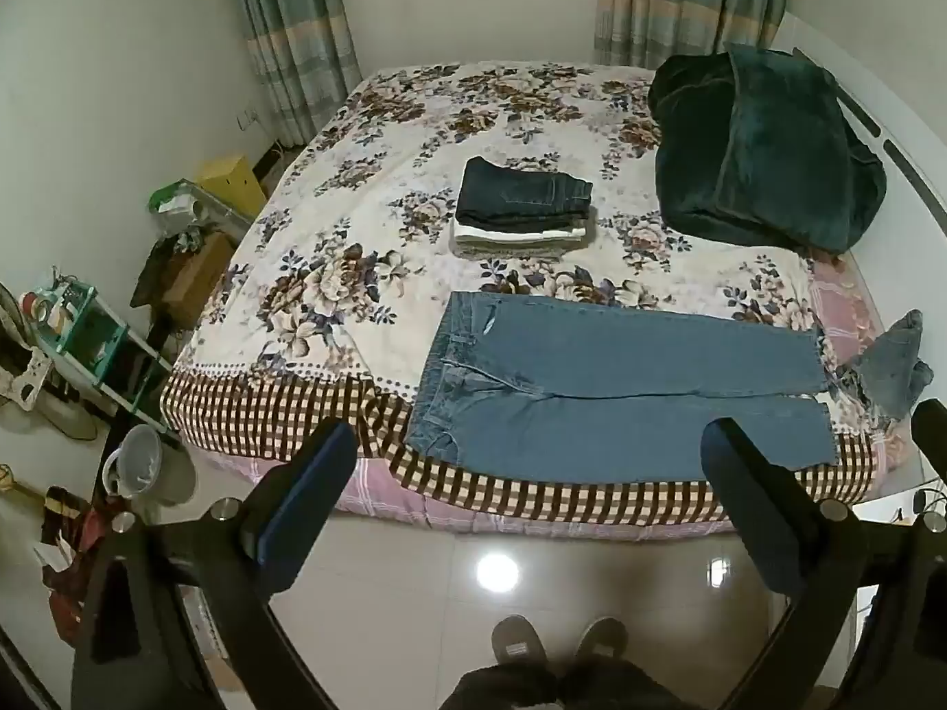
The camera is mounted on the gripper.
**A slot cut to match the width of the jeans located at (497, 197) is used for the grey cloth located at (531, 389). Is the slot too narrow or too wide for it?**
Too narrow

**When resizing the outline of the jeans located at (497, 197) to match the grey cloth located at (531, 389), would a scale factor below 1 be an error?**
Yes

